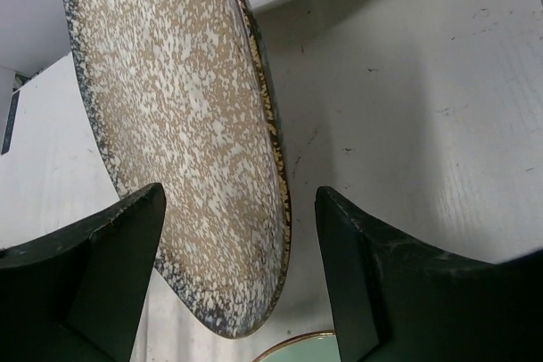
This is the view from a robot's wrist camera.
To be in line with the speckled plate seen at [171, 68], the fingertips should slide three centimetres left.
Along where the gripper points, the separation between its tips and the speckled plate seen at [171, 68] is six centimetres.
